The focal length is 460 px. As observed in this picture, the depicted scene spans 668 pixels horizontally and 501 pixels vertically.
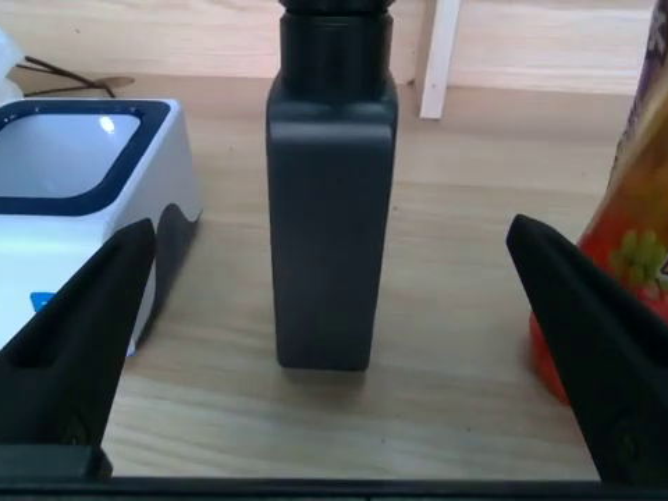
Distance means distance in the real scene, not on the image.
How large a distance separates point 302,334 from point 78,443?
3.43 inches

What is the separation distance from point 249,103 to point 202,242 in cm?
23.3

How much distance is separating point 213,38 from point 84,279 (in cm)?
45.4

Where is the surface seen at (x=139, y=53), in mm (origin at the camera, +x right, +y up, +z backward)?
(-213, 217, -492)

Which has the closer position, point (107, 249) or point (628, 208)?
point (107, 249)

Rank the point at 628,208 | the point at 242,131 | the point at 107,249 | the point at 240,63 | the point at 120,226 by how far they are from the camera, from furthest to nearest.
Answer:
the point at 240,63
the point at 242,131
the point at 120,226
the point at 628,208
the point at 107,249

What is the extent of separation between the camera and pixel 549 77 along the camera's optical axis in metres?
0.438

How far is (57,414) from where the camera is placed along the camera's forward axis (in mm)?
69

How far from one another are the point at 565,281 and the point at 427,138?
0.278m

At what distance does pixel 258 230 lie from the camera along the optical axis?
0.251m

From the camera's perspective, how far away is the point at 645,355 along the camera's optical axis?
8.4 cm

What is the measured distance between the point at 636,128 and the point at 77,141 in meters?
0.211

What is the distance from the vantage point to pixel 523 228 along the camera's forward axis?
122mm

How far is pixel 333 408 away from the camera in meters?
0.161

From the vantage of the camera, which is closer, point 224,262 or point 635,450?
point 635,450

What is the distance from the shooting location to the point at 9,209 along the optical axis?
0.154 meters

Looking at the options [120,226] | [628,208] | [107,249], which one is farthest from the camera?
[120,226]

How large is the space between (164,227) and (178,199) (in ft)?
0.069

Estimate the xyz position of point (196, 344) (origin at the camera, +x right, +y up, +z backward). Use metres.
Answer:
(-0.055, -0.038, -0.182)

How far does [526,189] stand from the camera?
0.295 meters

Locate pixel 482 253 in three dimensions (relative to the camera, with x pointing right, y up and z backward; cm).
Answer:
(7.4, -0.2, -23.7)

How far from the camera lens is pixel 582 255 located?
0.349ft
